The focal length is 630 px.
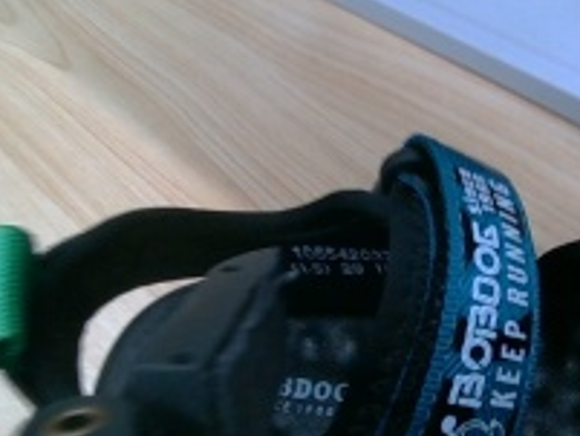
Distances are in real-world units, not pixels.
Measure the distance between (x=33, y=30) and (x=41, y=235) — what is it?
0.112 m

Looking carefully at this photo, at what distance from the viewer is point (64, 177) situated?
255 millimetres

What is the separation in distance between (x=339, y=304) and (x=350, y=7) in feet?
0.552

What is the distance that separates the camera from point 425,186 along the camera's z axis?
0.104m

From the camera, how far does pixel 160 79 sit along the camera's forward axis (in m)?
0.266

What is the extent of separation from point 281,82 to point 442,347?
6.79 inches

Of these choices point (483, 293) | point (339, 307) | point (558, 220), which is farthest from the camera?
point (558, 220)

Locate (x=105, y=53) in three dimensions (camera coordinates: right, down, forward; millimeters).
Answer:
(-75, -69, 284)

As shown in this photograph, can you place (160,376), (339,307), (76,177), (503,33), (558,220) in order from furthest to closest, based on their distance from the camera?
(76,177), (503,33), (558,220), (339,307), (160,376)

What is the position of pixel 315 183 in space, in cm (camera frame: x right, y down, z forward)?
(1.0, -1.2, 21.6)

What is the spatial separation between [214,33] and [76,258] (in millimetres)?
187

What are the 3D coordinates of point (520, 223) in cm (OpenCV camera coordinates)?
(4.0, 0.1, 10.4)

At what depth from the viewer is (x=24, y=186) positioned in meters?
0.259

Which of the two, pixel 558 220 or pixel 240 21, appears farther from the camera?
pixel 240 21

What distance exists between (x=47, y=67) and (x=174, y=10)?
5.9 centimetres

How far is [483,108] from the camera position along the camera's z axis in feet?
0.687

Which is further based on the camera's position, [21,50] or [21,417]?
[21,50]

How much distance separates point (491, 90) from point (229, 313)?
0.165m

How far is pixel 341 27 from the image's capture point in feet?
0.818

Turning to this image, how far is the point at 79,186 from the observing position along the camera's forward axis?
0.251 metres

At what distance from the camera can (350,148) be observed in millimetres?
219

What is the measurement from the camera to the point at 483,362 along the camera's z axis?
3.54 inches

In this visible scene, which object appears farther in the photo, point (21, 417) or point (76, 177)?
point (76, 177)
